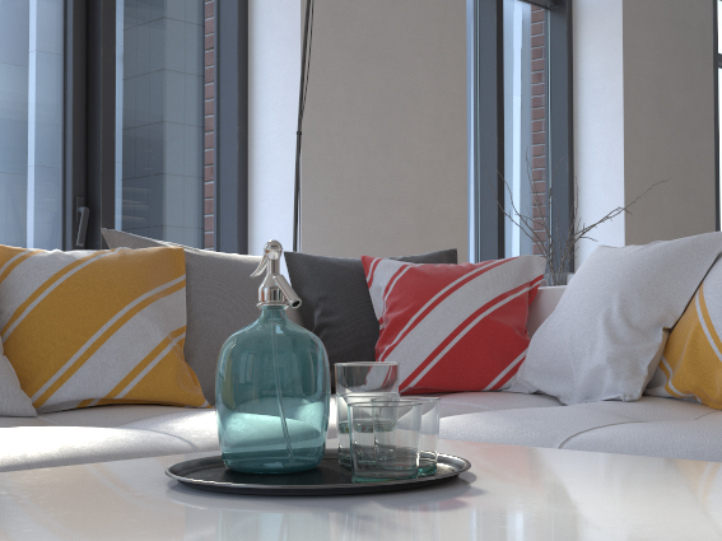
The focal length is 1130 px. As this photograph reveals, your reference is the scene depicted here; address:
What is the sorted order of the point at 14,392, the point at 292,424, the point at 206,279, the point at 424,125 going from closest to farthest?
the point at 292,424, the point at 14,392, the point at 206,279, the point at 424,125

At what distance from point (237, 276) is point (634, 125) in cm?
385

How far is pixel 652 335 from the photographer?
2561mm

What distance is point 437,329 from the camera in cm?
296

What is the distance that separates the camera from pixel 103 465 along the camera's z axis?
4.54 ft

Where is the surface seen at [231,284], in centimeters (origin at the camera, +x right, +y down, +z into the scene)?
(-33, 4, 291)

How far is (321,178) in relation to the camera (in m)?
4.62

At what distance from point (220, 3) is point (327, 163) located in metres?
0.86

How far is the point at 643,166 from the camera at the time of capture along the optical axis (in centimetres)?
627

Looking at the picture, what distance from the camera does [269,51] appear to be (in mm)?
4720

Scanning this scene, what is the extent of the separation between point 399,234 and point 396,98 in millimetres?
593

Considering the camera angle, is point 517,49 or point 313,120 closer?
point 313,120

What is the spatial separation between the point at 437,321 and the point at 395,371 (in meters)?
1.66

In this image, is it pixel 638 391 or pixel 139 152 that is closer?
pixel 638 391

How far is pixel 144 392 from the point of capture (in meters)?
2.50

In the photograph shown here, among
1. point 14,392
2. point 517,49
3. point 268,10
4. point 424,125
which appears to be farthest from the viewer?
point 517,49

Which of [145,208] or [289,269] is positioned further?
[145,208]

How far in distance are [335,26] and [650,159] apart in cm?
240

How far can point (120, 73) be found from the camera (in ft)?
14.9

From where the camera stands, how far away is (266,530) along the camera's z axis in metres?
0.92

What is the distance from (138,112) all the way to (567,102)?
2.72 metres

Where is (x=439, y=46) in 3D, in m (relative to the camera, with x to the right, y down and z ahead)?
(0.36, -1.02, 5.14)

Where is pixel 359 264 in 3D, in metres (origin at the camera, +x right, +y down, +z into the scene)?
(0.00, -0.02, 3.30)
